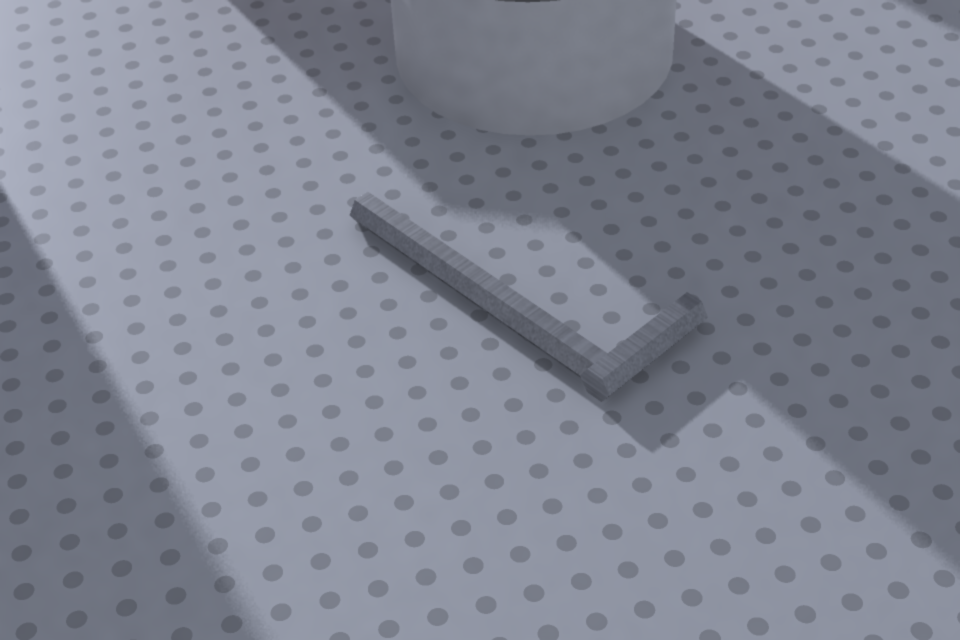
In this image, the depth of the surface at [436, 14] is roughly 37 cm.
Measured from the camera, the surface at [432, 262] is 34 cm away.
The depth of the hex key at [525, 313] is 33 cm.
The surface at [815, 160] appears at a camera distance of 37 cm.
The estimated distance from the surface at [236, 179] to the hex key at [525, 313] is 9 cm.
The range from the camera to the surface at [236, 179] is 38 cm.
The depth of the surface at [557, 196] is 37 cm.
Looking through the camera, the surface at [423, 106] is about 40 cm away.
